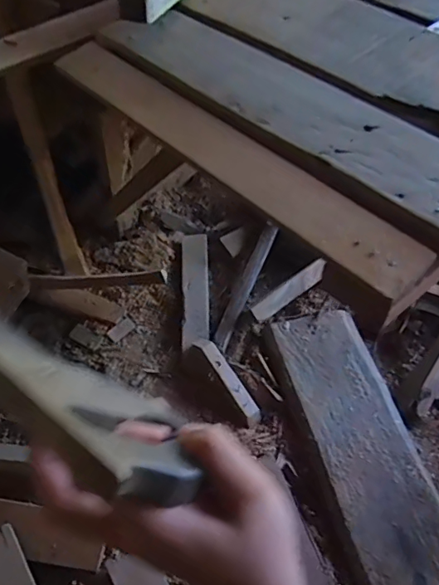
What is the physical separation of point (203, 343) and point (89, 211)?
0.47 metres

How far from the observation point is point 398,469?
959 mm

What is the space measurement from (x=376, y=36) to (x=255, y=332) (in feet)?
2.44

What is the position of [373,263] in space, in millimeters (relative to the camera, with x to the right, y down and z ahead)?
(114, -20, 372)

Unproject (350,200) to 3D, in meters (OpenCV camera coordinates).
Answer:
(0.106, -0.073, 0.413)

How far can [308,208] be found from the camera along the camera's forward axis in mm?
408

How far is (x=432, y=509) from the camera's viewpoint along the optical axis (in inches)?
35.57

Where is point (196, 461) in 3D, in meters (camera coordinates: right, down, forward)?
(-0.012, 0.087, 0.244)

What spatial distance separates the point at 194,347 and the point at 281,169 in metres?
0.73

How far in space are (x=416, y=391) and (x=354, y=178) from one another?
861 millimetres

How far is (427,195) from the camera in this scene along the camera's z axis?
403 millimetres

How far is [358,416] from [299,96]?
2.394 feet

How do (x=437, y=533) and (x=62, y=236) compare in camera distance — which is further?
(x=62, y=236)

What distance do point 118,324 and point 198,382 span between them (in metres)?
0.25

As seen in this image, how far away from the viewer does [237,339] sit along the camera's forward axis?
1.18 m

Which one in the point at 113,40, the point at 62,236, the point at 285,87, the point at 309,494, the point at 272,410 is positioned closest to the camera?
the point at 285,87

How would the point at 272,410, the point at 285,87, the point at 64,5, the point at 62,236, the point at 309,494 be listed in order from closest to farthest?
the point at 285,87, the point at 64,5, the point at 309,494, the point at 272,410, the point at 62,236

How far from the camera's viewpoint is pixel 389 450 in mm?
985

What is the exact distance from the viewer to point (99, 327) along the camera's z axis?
118.9 cm

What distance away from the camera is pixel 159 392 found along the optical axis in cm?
110.6

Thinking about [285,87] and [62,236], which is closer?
[285,87]

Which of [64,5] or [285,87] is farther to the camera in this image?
[64,5]

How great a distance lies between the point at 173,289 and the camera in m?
1.25
